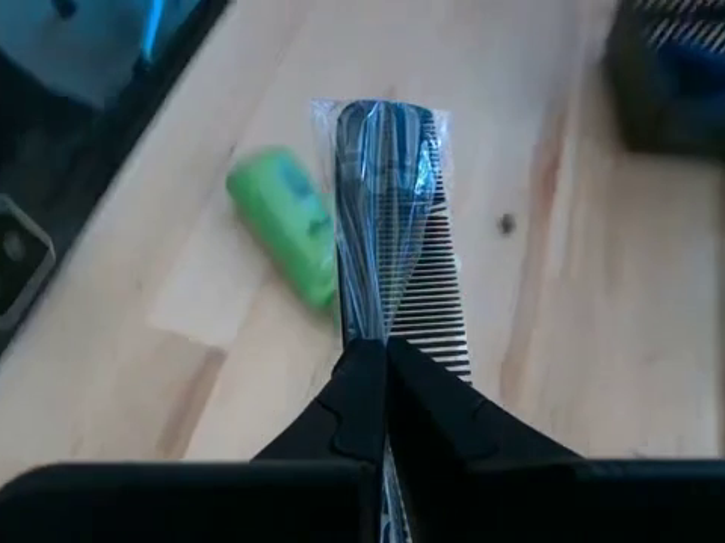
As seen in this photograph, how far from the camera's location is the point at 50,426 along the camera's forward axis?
0.673ft

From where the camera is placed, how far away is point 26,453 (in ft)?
0.654

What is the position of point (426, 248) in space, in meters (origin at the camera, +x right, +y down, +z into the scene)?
(0.016, -0.006, 0.121)

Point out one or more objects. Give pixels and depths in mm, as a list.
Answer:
- green bottle (284, 223): 233 mm
- wrapped comb (390, 227): 119 mm

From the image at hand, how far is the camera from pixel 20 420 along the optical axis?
0.205 meters

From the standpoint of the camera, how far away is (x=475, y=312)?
9.78 inches

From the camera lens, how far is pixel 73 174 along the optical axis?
264mm

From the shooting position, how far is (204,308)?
0.776 ft

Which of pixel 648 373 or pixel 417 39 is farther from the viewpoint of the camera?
pixel 417 39

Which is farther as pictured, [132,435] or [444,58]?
[444,58]

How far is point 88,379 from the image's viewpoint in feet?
0.708

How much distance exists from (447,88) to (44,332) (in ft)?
0.887

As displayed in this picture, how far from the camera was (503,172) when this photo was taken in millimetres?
291

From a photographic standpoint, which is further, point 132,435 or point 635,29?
point 635,29

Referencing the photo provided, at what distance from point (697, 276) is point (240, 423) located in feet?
0.812

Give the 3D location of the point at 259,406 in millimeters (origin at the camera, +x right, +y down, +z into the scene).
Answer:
(-46, 60, 217)

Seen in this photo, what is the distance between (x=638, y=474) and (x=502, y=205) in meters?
0.257

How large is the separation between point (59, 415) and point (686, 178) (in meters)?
0.359
